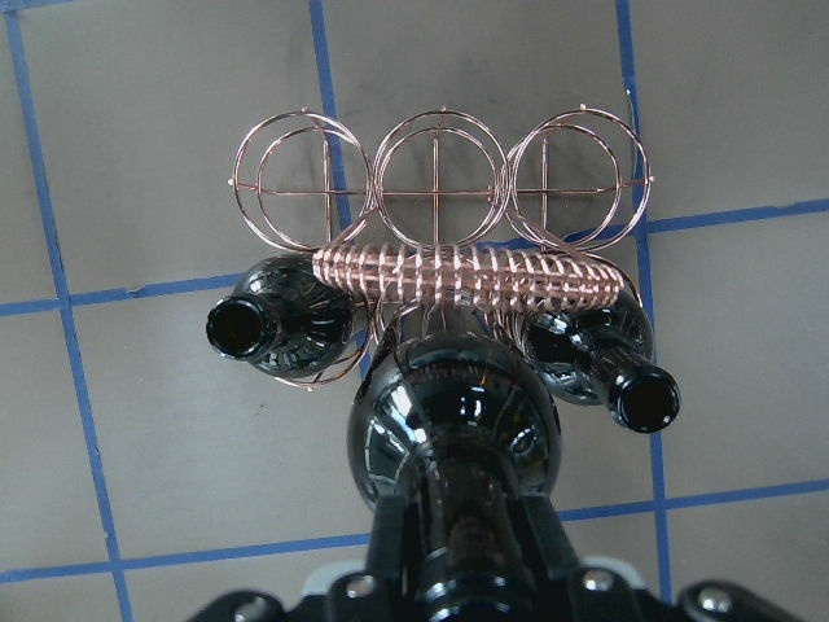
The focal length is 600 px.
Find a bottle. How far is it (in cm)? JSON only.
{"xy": [283, 323], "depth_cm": 26.3}
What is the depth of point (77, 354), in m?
0.507
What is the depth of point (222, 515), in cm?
52.5
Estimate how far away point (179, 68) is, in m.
0.475
